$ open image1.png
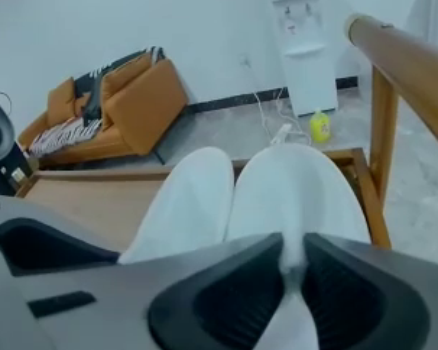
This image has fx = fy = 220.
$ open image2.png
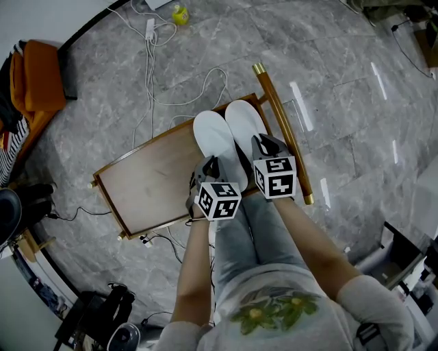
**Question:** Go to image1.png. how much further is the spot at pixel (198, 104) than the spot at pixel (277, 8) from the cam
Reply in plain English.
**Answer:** I'd say 96.7 cm.

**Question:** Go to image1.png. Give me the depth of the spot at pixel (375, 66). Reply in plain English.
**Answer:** Close to 10.3 cm.

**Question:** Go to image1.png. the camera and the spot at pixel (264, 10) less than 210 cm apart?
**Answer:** yes

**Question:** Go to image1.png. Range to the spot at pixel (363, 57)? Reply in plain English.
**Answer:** The spot at pixel (363, 57) sits about 96.8 cm away.

